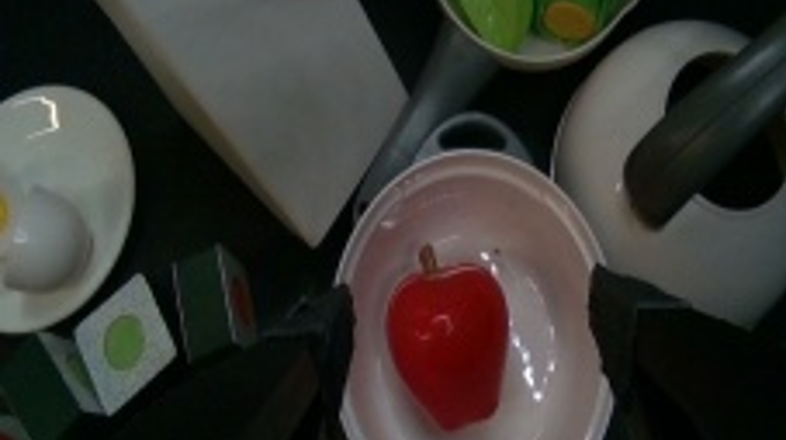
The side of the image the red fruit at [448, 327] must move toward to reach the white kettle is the right.
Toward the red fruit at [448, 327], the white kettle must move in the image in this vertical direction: down.
